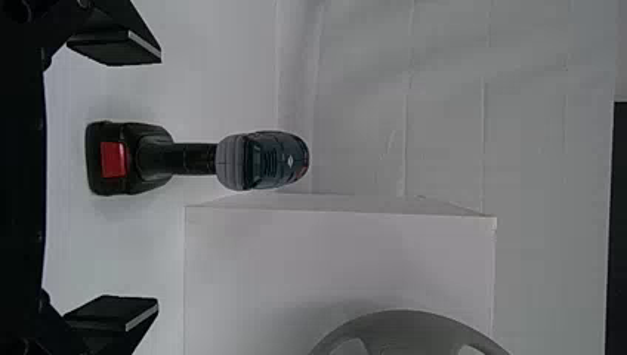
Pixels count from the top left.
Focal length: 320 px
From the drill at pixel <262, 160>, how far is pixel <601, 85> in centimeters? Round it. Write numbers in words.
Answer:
one hundred fourteen centimetres
